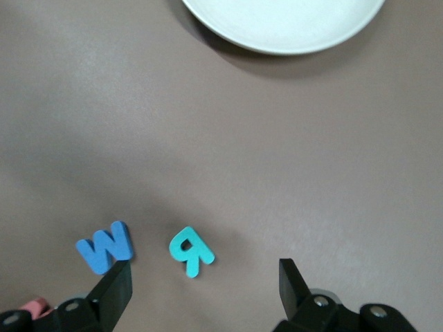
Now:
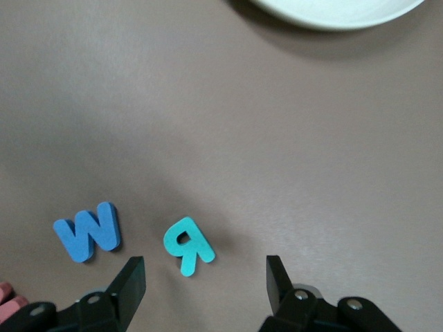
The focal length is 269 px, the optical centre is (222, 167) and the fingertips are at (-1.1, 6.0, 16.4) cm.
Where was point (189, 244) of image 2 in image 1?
[191, 250]
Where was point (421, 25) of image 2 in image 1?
[371, 42]
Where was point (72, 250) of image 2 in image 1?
[93, 264]
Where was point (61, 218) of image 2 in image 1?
[82, 239]
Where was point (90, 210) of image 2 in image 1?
[105, 229]
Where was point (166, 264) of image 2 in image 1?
[174, 269]
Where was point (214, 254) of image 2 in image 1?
[214, 257]
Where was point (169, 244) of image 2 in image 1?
[175, 251]
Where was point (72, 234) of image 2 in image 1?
[92, 251]
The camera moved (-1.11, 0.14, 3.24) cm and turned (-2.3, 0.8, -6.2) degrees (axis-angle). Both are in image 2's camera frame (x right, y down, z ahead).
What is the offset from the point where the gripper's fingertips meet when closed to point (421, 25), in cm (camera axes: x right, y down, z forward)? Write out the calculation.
Match in image 1: (371, 42)
Lens distortion: small
Corrected for the turn = (371, 42) rotated by (2.3, -0.8, 6.2) degrees = (382, 47)
Shift in x = 382 − 421 = -39 px
Pixels from centre = 382 − 222 = 160 px
Depth = (focal length × move right − pixels from centre × move ahead) ÷ shift = (269 × (-1.11) − 160 × 3.24) ÷ (-39) = (-298.59 − 518.4) ÷ (-39) = -816.99 ÷ (-39) = 20.9 cm
Right of the camera ≈ 15.6 cm
Down from the camera ≈ -11.1 cm
Offset = (right, down, depth) − fingertips = (15.6, -11.1, 20.9) − (-1.1, 6.0, 16.4) = (16.7, -17.1, 4.5) cm
Between the fingers? no
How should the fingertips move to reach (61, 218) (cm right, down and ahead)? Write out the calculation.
Match in image 1: (82, 239)
Lens distortion: small
Corrected for the turn = (82, 239) rotated by (2.3, -0.8, 6.2) degrees = (72, 212)
Shift in x = 72 − 61 = 11 px
Pixels from centre = 72 − 222 = -150 px
Depth = (focal length × move right − pixels from centre × move ahead) ÷ shift = (269 × (-1.11) − (-150) × 3.24) ÷ 11 = (-298.59 − (-486)) ÷ 11 = 187.41 ÷ 11 = 17.0 cm
Right of the camera = (x − centre x) × depth ÷ focal length = (61 − 222) × 17.0 ÷ 269 = -10.2 cm
Down from the camera = (y − centre y) × depth ÷ focal length = (218 − 167) × 17.0 ÷ 269 = 3.2 cm
Offset = (right, down, depth) − fingertips = (-10.2, 3.2, 17.0) − (-1.1, 6.0, 16.4) = (-9.1, -2.8, 0.6) cm
Between the fingers? no
